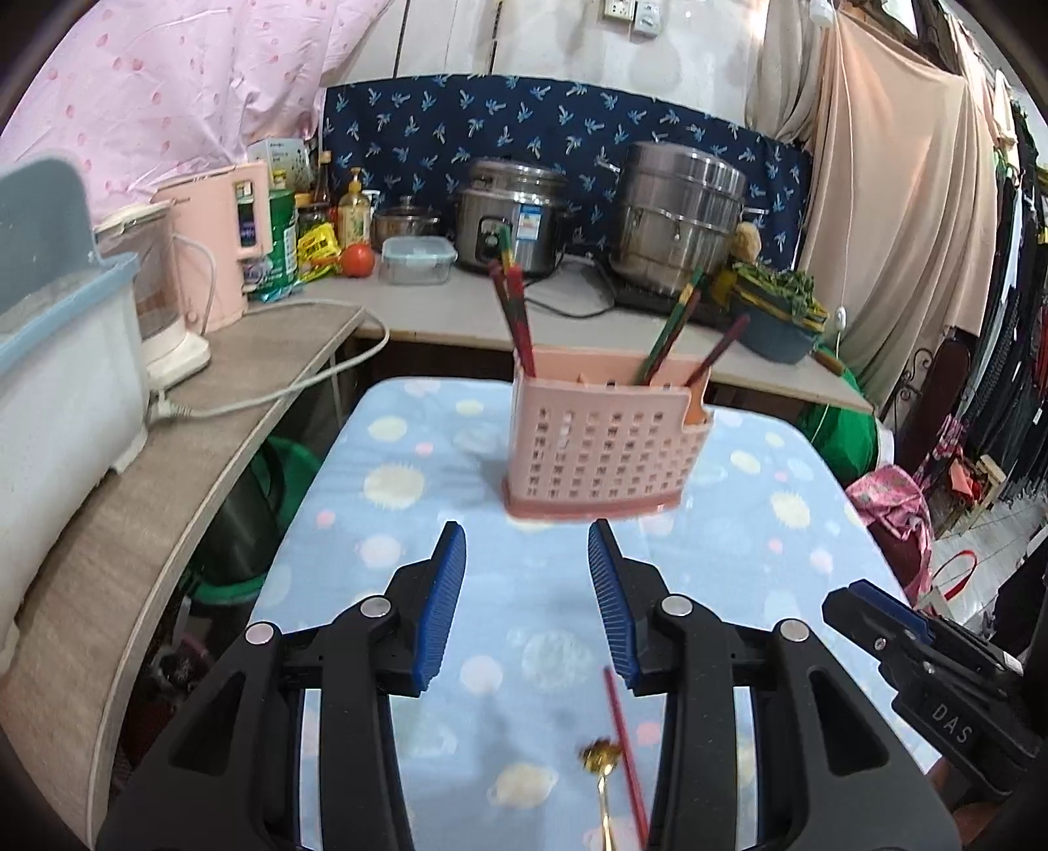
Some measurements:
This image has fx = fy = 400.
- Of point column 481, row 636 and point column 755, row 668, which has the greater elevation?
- Point column 755, row 668.
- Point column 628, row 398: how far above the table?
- Roughly 13.4cm.
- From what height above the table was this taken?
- Roughly 28.5cm.
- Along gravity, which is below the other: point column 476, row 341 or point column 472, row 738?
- Point column 472, row 738.
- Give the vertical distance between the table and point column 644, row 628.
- Roughly 21.1cm.
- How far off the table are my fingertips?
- Roughly 18.0cm.
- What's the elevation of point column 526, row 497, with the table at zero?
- Roughly 2.5cm.
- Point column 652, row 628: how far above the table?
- Roughly 21.1cm.
